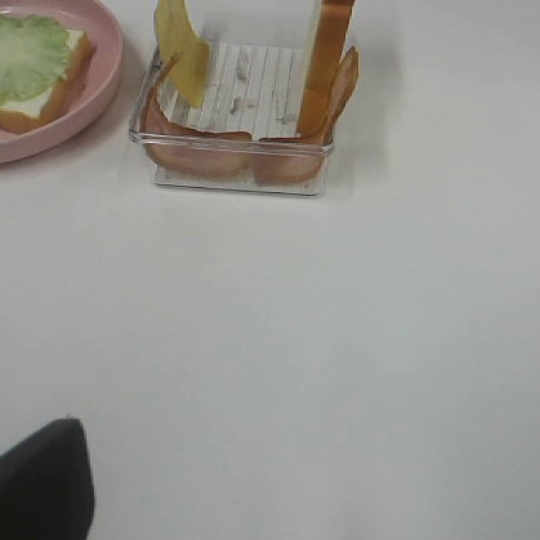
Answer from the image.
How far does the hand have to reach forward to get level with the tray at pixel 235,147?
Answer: 32.5cm
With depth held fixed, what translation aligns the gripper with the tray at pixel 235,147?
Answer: Left: 5.1cm, up: 0.6cm
